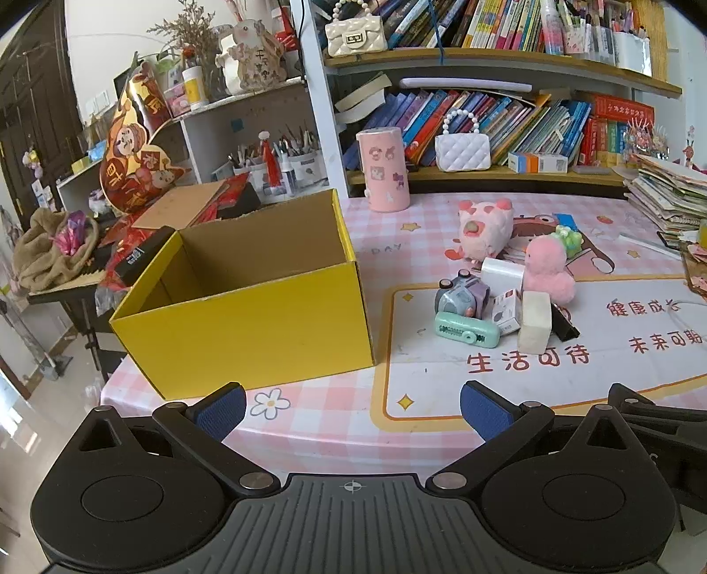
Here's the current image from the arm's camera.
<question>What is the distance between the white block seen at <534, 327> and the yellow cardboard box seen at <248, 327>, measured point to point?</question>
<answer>Approximately 26.2 cm</answer>
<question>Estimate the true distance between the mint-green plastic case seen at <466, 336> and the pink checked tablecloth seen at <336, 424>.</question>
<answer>Approximately 15.4 cm</answer>
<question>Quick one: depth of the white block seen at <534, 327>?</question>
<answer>Approximately 27.8 cm</answer>
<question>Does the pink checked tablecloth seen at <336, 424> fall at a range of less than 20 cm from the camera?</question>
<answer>No</answer>
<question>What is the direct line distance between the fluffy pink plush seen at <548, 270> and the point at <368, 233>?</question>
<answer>Approximately 33.4 cm</answer>
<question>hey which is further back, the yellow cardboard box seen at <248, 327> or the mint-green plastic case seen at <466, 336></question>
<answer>The mint-green plastic case</answer>
